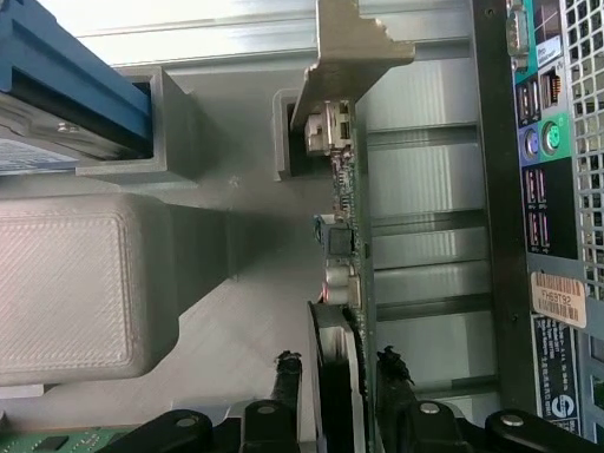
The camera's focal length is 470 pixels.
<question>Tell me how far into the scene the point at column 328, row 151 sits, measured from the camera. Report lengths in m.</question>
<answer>The estimated depth of the point at column 328, row 151 from the camera is 0.139 m.</answer>
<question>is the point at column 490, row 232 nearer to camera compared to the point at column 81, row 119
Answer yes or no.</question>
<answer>No</answer>
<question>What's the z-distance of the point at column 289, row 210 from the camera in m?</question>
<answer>The picture puts the point at column 289, row 210 at a depth of 0.211 m.</answer>
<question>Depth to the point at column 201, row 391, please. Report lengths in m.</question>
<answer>The distance between the camera and the point at column 201, row 391 comes out to 0.212 m.</answer>
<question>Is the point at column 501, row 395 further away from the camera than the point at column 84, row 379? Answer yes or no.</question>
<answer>Yes</answer>
